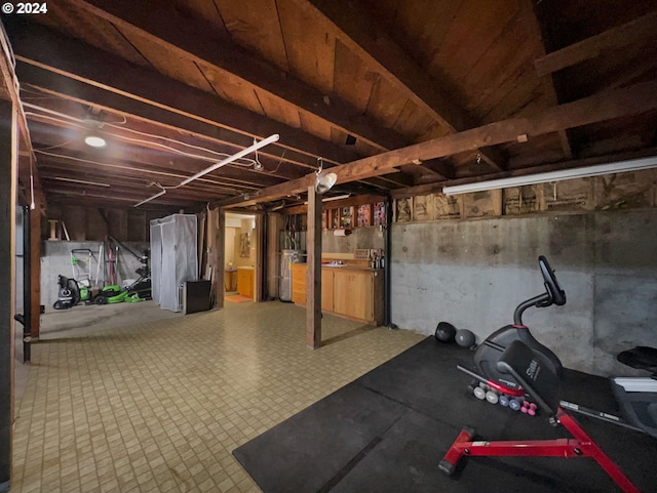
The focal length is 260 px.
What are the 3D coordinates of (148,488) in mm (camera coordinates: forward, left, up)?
(1545, 1084, -1457)

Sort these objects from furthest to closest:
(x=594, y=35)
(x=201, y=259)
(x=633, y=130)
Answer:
1. (x=201, y=259)
2. (x=633, y=130)
3. (x=594, y=35)

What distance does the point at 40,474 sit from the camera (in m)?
1.64

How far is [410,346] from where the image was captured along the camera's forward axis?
152 inches

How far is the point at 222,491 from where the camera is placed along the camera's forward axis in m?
1.54

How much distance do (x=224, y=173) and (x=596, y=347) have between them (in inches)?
209

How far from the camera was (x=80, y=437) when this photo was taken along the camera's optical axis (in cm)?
196

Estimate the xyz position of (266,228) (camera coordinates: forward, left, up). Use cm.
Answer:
(717, 173, 52)

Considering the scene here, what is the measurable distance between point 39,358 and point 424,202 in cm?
592

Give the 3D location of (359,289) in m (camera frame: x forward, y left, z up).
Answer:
(4.98, -0.61, -0.84)

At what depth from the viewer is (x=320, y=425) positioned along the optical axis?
2119 millimetres

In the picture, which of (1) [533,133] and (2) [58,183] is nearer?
(1) [533,133]

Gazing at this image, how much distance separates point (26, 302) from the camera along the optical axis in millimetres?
3555

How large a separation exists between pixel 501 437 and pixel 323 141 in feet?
10.6

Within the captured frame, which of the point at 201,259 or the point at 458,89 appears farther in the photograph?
the point at 201,259

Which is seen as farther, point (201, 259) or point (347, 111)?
point (201, 259)

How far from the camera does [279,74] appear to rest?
182 cm

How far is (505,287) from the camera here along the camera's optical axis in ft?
11.9

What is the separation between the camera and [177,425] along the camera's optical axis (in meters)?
2.09

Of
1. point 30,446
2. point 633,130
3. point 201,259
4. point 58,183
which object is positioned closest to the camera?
point 30,446

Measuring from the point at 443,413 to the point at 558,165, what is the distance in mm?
3230

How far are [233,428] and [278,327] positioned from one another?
264 centimetres

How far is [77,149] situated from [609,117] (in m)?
4.87
